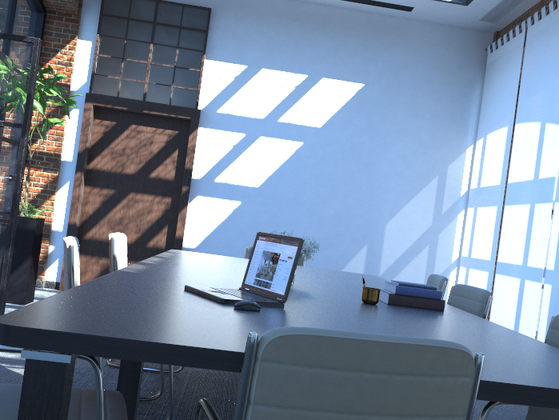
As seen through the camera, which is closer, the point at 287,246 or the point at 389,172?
the point at 287,246

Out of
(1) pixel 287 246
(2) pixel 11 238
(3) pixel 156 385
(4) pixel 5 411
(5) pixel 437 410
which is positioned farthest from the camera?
(2) pixel 11 238

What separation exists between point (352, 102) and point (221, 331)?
7.33m

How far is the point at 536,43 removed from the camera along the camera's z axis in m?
7.47

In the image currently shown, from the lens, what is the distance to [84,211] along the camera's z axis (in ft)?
29.2

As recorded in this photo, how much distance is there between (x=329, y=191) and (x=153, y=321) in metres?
7.08

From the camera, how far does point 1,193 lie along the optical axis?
6.23 meters

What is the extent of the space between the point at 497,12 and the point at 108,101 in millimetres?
4807

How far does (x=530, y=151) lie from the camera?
721 cm

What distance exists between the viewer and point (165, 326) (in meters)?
1.97

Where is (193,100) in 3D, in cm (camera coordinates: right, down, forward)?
(-107, -136, 890)

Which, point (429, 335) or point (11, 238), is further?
point (11, 238)

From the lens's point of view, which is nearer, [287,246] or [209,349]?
[209,349]

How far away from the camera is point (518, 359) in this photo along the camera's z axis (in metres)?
2.19

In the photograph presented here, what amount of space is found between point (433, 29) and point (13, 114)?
17.6 feet

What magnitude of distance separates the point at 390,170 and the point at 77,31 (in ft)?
13.9

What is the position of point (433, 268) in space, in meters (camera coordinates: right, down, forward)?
(2.00, 0.76, 9.07)

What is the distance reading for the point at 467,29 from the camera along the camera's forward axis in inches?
360

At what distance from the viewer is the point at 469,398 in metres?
1.60

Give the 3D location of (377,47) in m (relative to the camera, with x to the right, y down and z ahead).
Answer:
(1.25, -2.08, 9.08)

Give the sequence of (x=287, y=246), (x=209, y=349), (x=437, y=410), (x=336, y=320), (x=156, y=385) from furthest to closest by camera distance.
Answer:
(x=156, y=385) > (x=287, y=246) > (x=336, y=320) > (x=209, y=349) > (x=437, y=410)

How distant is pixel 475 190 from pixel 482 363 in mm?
7496

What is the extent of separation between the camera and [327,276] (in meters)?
5.21
